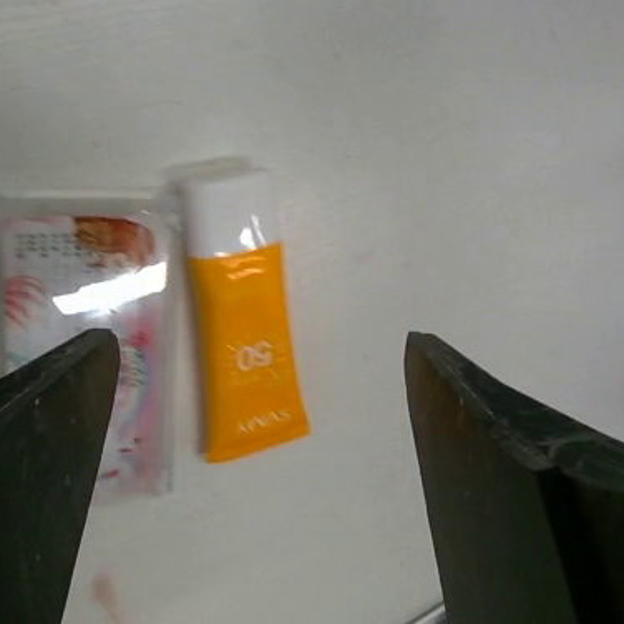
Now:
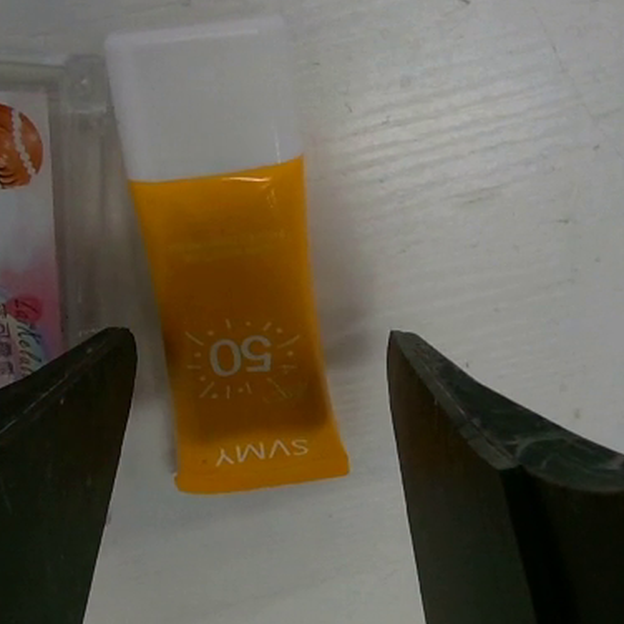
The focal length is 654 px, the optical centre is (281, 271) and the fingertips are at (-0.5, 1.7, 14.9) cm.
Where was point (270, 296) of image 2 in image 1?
[270, 318]
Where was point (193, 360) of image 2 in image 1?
[228, 361]
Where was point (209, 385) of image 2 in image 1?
[236, 377]
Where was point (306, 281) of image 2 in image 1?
[286, 308]
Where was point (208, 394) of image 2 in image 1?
[235, 383]
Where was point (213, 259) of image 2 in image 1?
[241, 299]
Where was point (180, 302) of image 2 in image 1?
[222, 326]
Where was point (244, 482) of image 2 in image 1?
[250, 446]
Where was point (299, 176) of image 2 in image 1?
[279, 252]
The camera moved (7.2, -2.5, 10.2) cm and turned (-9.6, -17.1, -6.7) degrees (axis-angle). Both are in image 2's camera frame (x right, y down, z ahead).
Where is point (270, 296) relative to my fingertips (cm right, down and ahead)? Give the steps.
Same point in image 1: (270, 318)
Lens distortion: small
With the camera's turn undone = (270, 318) rotated by (9.6, 17.1, 6.7) degrees = (471, 217)
Shift in x = 471 - 270 = 201 px
Pixels from centre = 471 - 281 = 190 px
Depth = (focal length * move right - pixels from centre * move ahead) / shift = (654 * 7.2 - 190 * 10.2) / 201 = (4708.8 - 1938) / 201 = 2770.8 / 201 = 13.8 cm
Right of the camera = (x - centre x) * depth / focal length = (270 - 281) * 13.8 / 654 = -0.2 cm
Down from the camera = (y - centre y) * depth / focal length = (296 - 271) * 13.8 / 654 = 0.5 cm
From the fingertips = (right, down, depth) - fingertips = (-0.2, 0.5, 13.8) - (-0.5, 1.7, 14.9) = (0.3, -1.2, -1.1) cm
Between the fingers? maybe
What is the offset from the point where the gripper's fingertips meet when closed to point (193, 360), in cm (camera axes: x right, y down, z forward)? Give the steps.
Same point in image 1: (228, 361)
Lens distortion: small
With the camera's turn undone = (228, 361) rotated by (9.6, 17.1, 6.7) degrees = (421, 256)
Shift in x = 421 - 193 = 228 px
Pixels from centre = 421 - 281 = 140 px
Depth = (focal length * move right - pixels from centre * move ahead) / shift = (654 * 7.2 - 140 * 10.2) / 228 = (4708.8 - 1428) / 228 = 3280.8 / 228 = 14.4 cm
Right of the camera = (x - centre x) * depth / focal length = (193 - 281) * 14.4 / 654 = -1.9 cm
Down from the camera = (y - centre y) * depth / focal length = (360 - 271) * 14.4 / 654 = 2.0 cm
From the fingertips = (right, down, depth) - fingertips = (-1.9, 2.0, 14.4) - (-0.5, 1.7, 14.9) = (-1.4, 0.3, -0.5) cm
Between the fingers? yes
